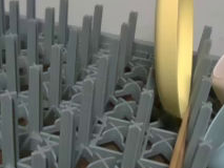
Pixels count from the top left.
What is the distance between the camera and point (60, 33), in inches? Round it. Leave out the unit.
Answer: 22
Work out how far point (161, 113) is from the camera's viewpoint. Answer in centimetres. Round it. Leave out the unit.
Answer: 41
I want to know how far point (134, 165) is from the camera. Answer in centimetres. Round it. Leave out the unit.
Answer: 27
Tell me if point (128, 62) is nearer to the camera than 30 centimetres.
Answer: no
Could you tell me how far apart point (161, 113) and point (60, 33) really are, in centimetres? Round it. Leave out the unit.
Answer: 23
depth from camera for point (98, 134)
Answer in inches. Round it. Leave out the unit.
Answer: 14
